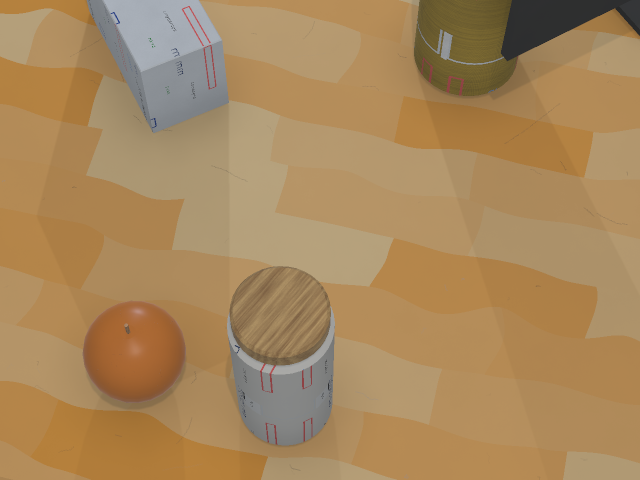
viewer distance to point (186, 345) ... 83 cm.
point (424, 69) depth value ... 93 cm.
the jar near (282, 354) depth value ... 67 cm.
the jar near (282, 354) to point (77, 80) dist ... 37 cm.
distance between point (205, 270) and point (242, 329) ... 19 cm.
